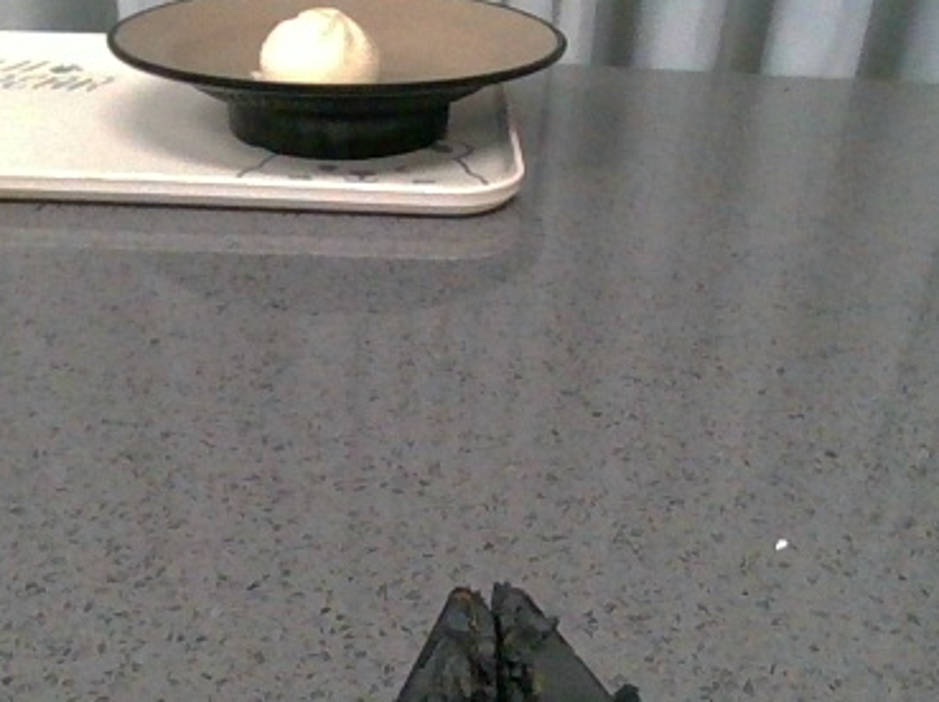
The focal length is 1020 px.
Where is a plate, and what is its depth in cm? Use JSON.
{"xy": [444, 47], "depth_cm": 55.8}
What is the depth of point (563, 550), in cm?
24.8
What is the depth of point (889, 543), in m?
0.25
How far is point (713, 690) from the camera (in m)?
0.21
